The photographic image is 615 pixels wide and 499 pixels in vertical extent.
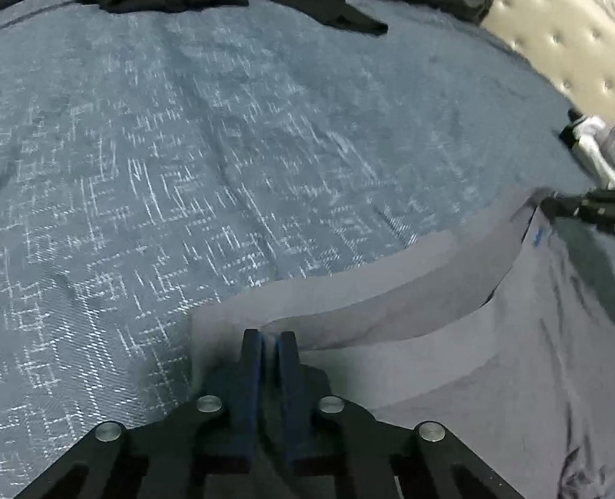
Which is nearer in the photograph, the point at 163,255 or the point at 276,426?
the point at 276,426

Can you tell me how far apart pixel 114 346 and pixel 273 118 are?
0.605ft

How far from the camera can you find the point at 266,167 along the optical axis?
0.634ft

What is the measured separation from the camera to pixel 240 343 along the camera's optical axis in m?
0.126

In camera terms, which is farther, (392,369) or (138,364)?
(392,369)

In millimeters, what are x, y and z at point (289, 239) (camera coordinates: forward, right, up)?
(168, -9, 5)

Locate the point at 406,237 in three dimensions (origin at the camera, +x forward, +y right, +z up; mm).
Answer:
(194, 60, 7)

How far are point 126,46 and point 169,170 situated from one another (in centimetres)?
20.4

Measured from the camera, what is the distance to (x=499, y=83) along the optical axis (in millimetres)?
502

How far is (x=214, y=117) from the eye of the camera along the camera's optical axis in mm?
209

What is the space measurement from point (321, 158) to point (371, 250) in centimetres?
7.3

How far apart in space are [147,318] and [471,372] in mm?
163

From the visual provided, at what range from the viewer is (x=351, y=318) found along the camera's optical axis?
0.483 feet

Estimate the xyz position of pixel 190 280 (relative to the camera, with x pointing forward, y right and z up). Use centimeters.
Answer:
(13.9, -5.1, -1.4)

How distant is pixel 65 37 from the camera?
0.769ft

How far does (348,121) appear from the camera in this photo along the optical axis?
0.826 ft

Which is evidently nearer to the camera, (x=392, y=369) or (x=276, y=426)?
(x=276, y=426)

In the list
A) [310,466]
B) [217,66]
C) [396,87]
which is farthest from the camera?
[396,87]

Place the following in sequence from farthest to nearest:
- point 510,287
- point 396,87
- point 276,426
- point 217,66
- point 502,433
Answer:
point 396,87 → point 217,66 → point 510,287 → point 502,433 → point 276,426

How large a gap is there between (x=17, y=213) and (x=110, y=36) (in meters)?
0.256

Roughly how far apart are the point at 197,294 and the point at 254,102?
0.540 feet

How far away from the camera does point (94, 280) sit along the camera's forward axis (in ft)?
0.404

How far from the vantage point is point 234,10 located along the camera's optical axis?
0.365 metres
